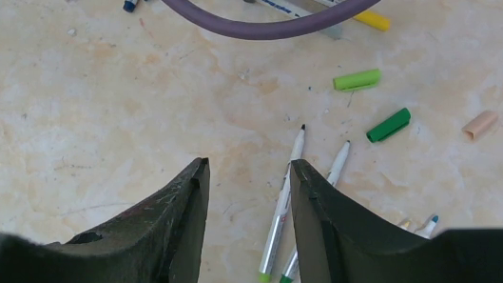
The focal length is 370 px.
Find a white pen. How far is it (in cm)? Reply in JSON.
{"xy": [280, 214], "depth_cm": 30.5}
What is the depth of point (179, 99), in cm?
34.0
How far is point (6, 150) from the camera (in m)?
0.33
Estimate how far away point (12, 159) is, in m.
0.33
